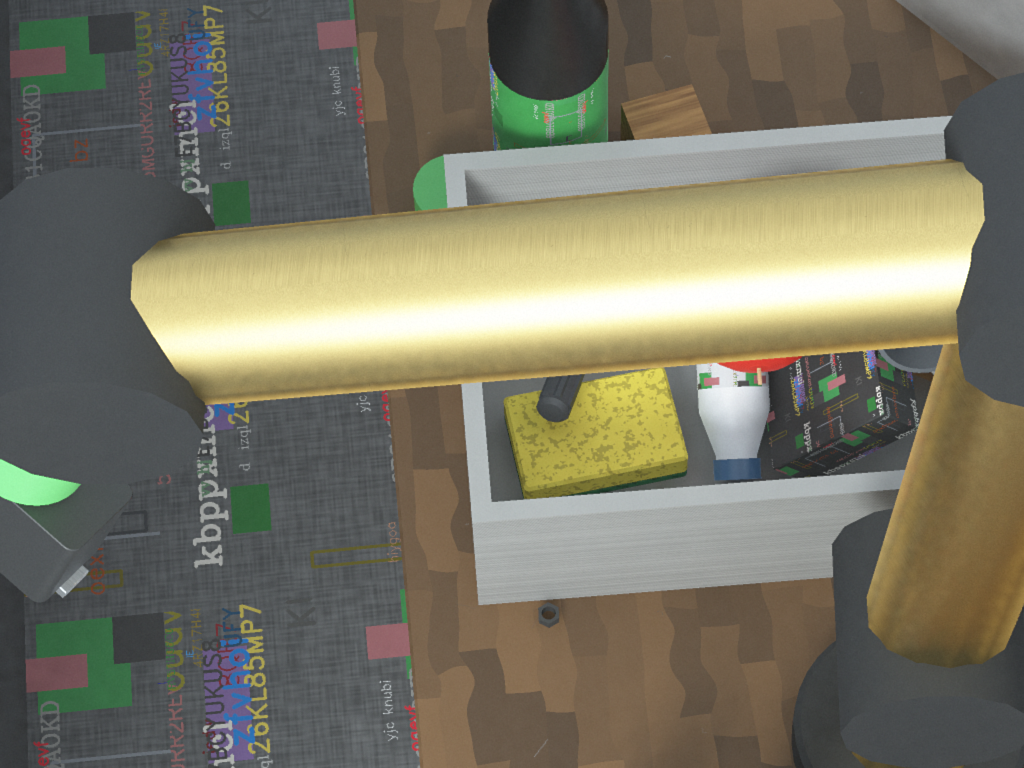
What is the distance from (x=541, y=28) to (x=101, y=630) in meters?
0.97

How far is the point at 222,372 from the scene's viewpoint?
4.988 ft

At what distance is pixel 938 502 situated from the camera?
1.62 m

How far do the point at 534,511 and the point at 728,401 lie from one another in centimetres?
17.3

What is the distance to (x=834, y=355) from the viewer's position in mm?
2028

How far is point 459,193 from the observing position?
203.3cm

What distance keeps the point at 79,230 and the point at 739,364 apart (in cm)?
56.3

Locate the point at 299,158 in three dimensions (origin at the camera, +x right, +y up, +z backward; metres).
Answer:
(-0.197, 0.209, -2.990)

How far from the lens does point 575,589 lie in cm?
202.0

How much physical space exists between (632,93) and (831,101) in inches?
5.36

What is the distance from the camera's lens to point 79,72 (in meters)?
3.04

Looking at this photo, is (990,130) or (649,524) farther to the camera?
(649,524)

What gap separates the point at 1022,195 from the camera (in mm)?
1404

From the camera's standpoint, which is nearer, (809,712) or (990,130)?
(990,130)

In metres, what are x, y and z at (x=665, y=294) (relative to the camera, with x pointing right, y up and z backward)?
(0.069, 0.040, -1.453)

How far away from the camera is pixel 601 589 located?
79.66 inches

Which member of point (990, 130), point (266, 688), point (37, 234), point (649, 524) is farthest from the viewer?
point (266, 688)

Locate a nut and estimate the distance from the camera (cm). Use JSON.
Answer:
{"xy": [548, 608], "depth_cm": 202.4}
